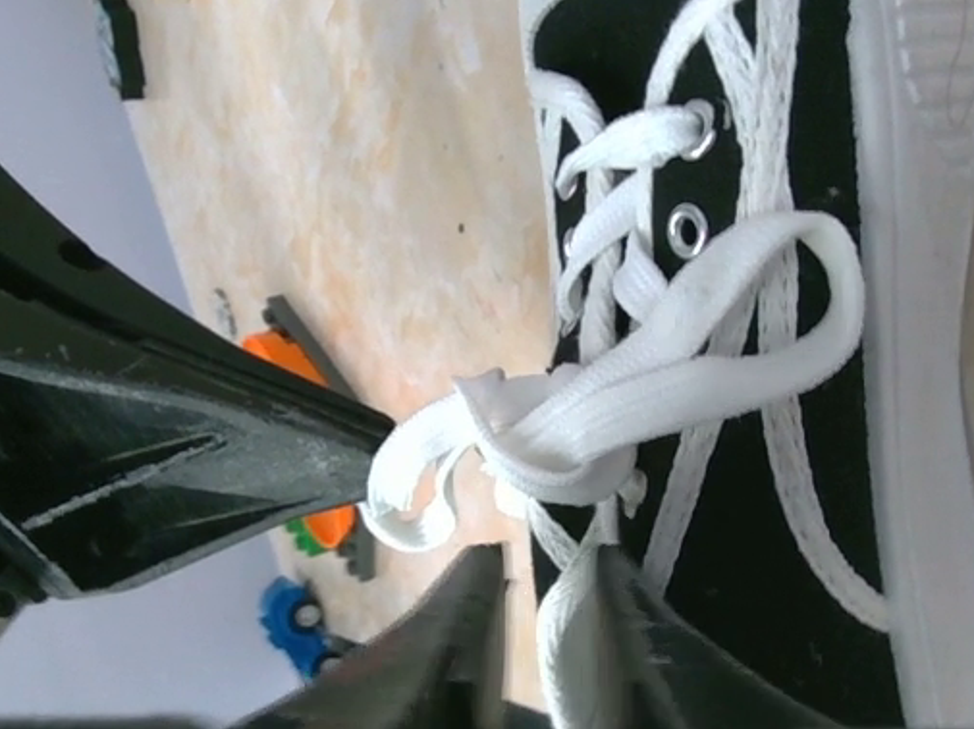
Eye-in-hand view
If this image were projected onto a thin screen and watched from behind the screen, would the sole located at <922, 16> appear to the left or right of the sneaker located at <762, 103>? Left.
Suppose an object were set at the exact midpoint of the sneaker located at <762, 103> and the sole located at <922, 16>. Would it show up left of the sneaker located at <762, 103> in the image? No.
